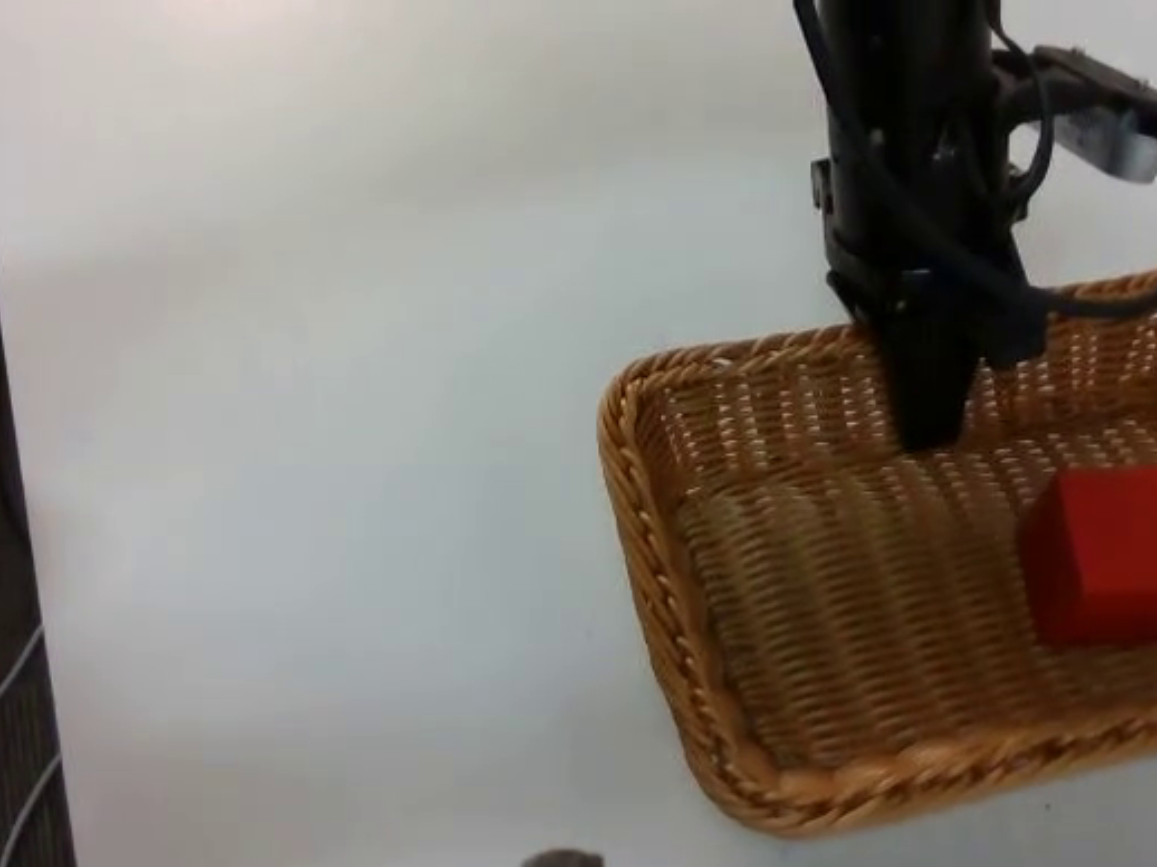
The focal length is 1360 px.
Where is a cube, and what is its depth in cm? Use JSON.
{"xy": [1117, 555], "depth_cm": 47.8}
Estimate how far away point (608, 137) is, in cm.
64.6
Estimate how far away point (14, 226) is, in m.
0.593
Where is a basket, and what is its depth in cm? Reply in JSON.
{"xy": [655, 559], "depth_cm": 47.0}
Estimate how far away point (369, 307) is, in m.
0.588
